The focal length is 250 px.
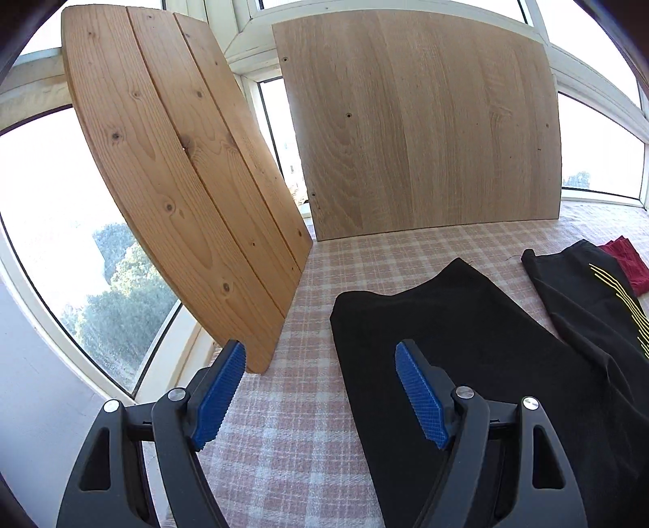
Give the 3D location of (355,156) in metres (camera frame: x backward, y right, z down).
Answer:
(-0.365, 0.056, -0.190)

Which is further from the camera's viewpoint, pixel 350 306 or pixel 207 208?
pixel 350 306

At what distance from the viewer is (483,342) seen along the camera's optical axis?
0.216 metres

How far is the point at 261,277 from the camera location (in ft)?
0.929

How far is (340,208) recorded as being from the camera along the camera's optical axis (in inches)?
16.21

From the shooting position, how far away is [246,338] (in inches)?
9.33

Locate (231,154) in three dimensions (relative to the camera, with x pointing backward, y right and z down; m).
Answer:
(-0.263, -0.107, -0.147)

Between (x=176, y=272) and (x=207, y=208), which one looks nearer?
(x=176, y=272)

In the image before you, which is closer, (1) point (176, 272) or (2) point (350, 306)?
(1) point (176, 272)

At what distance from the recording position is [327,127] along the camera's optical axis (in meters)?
0.343

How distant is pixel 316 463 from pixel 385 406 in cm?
7.9

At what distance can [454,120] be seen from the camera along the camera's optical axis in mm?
311

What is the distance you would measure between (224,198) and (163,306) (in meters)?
0.167

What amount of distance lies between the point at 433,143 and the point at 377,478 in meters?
0.444

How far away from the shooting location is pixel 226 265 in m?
0.232

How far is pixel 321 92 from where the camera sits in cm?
31.4

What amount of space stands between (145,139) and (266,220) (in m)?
0.189

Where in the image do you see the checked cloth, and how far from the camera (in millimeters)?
(284, 447), 183 millimeters
